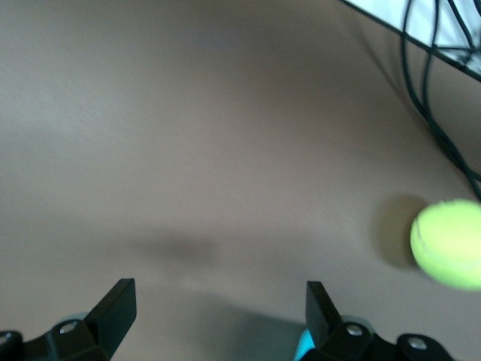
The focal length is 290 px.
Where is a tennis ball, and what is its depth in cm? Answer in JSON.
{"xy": [446, 227], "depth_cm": 22.9}
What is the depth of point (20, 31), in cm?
20.3
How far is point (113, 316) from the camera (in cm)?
12.3
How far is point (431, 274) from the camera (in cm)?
23.8
